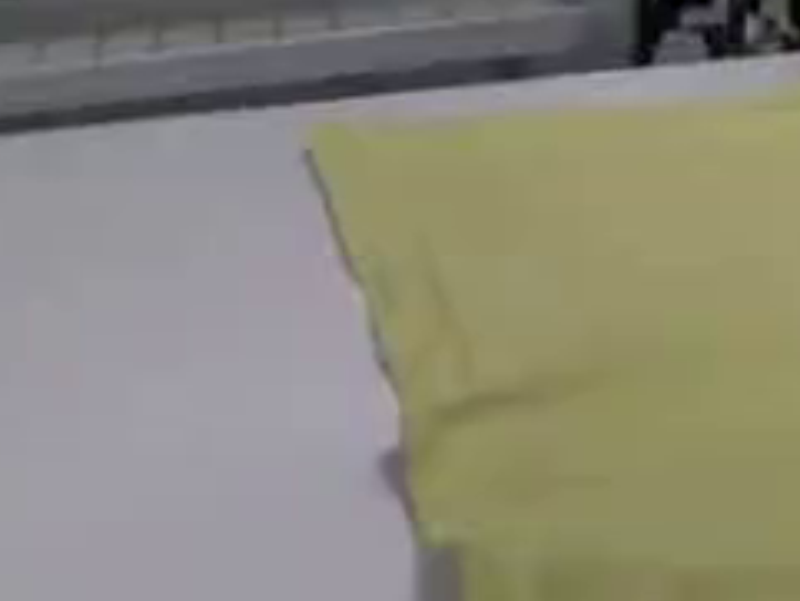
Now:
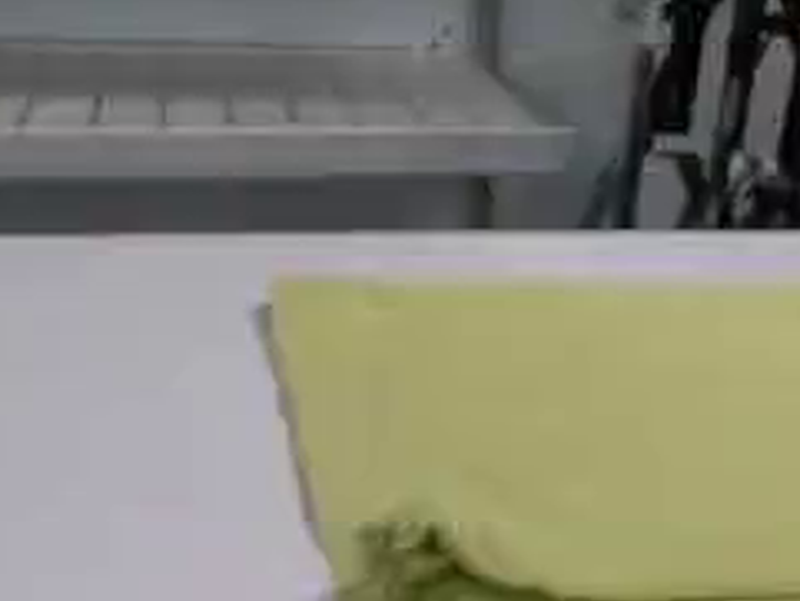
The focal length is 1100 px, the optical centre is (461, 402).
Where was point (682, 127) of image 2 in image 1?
[703, 0]
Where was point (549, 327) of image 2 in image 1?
[538, 139]
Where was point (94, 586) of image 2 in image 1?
[203, 312]
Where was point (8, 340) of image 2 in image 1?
[120, 188]
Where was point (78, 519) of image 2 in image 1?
[187, 281]
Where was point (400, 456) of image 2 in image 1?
[416, 226]
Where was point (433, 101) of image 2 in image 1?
out of view
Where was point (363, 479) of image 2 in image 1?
[388, 241]
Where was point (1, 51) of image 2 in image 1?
[72, 0]
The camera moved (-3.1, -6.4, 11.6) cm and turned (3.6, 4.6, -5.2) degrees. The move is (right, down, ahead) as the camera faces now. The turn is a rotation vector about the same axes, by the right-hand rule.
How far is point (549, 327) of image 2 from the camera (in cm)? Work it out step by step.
Same point in image 1: (538, 139)
Lens distortion: small
Corrected for the turn = (538, 139) rotated by (-3.6, -4.6, 5.2) degrees = (469, 216)
Shift in y = 216 - 327 = -111 px
Pixels from centre = 216 - 402 = -186 px
Depth = (focal length * move down - pixels from centre * move ahead) / shift = (1100 * (-6.4) - (-186) * 11.6) / (-111) = (-7040 - (-2157.6)) / (-111) = -4882.4 / (-111) = 44.0 cm
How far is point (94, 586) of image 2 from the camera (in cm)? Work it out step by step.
Same point in image 1: (203, 312)
Lens distortion: small
Corrected for the turn = (203, 312) rotated by (-3.6, -4.6, 5.2) degrees = (115, 353)
Shift in y = 353 - 586 = -233 px
Pixels from centre = 353 - 402 = -49 px
Depth = (focal length * move down - pixels from centre * move ahead) / shift = (1100 * (-6.4) - (-49) * 11.6) / (-233) = (-7040 - (-568.4)) / (-233) = -6471.6 / (-233) = 27.8 cm
